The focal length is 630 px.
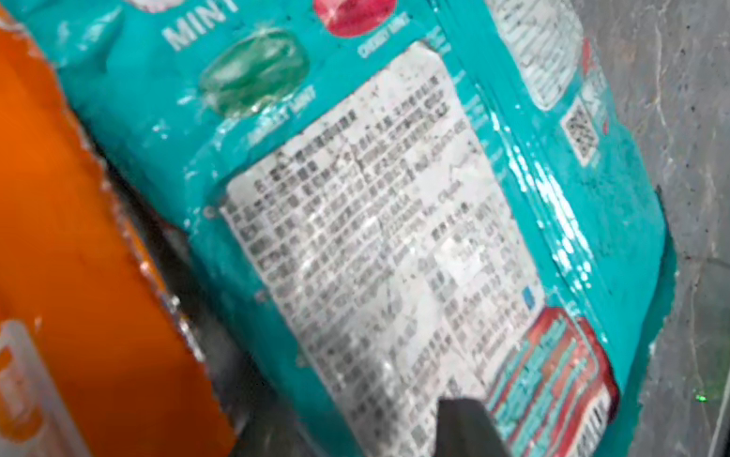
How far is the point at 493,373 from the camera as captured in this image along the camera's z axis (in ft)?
0.42

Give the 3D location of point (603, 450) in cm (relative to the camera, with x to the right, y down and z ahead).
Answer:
(5.3, 4.4, 15.3)

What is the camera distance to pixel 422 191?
118 millimetres

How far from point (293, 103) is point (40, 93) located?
3.9 centimetres

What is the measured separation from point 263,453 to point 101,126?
1.88 inches

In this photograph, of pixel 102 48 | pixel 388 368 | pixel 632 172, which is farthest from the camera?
pixel 632 172

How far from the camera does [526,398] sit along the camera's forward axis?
5.26 inches

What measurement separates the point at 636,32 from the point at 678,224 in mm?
71

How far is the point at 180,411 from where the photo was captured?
0.317 feet

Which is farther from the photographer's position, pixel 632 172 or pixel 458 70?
pixel 632 172

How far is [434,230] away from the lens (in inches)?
4.71

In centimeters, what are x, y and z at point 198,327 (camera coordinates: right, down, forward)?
(-2.9, 1.5, 11.4)

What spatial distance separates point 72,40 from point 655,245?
0.15 m

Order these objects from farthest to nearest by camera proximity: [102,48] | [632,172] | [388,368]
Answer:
1. [632,172]
2. [388,368]
3. [102,48]

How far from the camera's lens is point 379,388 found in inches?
4.47

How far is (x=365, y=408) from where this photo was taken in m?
0.11

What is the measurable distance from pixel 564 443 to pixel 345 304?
0.198ft

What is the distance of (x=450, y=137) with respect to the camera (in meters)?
0.12

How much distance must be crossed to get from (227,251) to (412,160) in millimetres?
37

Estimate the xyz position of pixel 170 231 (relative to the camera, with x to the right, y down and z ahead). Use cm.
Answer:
(-3.0, 0.0, 10.0)

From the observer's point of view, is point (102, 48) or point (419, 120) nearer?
point (102, 48)

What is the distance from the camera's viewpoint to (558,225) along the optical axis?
140 mm

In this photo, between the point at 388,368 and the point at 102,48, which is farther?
the point at 388,368
